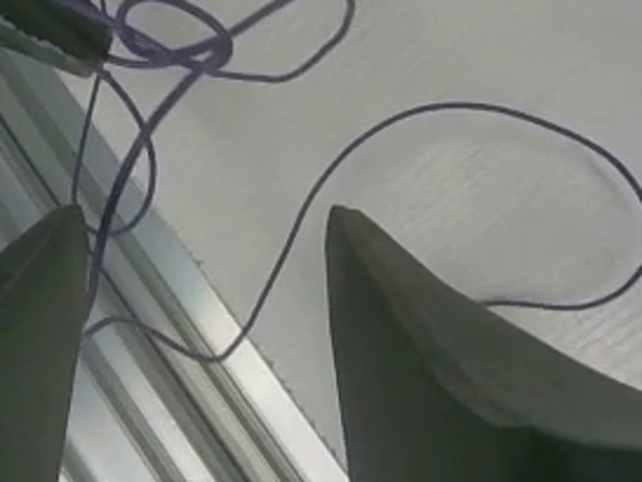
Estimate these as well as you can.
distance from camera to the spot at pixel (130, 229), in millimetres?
345 millimetres.

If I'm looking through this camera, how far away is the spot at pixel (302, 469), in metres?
0.332 metres.

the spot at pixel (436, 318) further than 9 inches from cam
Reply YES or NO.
NO.

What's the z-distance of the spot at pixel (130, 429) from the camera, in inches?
13.5 inches.

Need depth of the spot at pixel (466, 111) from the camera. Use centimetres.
32.3 centimetres.

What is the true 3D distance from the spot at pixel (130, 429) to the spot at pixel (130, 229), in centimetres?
7.4 centimetres.

